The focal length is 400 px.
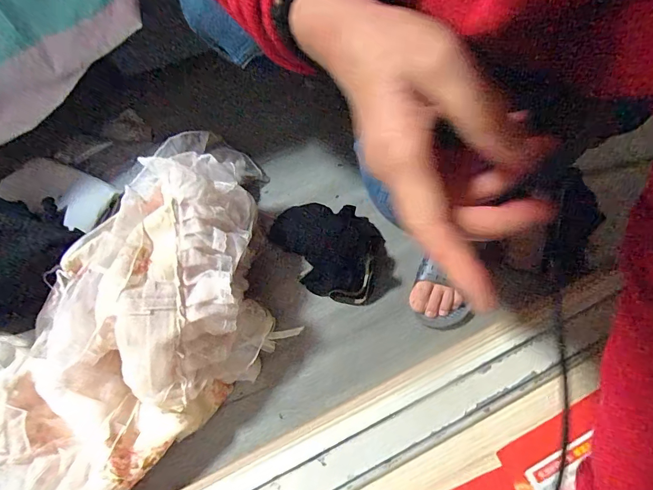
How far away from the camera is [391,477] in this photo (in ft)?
1.436

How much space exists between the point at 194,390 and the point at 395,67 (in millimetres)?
452

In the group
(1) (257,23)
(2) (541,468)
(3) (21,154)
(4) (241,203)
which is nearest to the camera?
(1) (257,23)

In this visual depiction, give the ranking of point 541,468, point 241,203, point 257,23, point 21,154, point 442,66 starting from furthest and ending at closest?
point 21,154
point 241,203
point 541,468
point 257,23
point 442,66

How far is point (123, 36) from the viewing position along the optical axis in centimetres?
55.7

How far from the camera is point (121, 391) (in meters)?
0.492

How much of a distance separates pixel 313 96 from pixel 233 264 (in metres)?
0.367

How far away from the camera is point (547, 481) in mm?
438

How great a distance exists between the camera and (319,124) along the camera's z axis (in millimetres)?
731

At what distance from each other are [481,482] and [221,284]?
1.234 feet

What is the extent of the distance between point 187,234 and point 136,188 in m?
0.128

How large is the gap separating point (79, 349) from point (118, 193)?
23.9 cm

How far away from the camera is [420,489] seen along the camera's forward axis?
1.431ft

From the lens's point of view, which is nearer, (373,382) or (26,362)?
(26,362)

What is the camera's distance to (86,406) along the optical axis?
1.576 feet

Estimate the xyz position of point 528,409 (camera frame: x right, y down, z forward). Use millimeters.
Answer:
(235, 192, 460)

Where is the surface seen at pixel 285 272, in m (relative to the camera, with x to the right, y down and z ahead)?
(-0.070, 0.047, 0.683)

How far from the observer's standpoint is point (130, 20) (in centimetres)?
53.5

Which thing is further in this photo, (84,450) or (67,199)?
(67,199)

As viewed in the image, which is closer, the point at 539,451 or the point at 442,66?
the point at 442,66

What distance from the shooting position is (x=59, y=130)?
0.692m

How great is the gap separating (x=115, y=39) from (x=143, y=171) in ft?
0.597

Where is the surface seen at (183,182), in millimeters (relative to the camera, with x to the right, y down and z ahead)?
(-186, -81, 522)
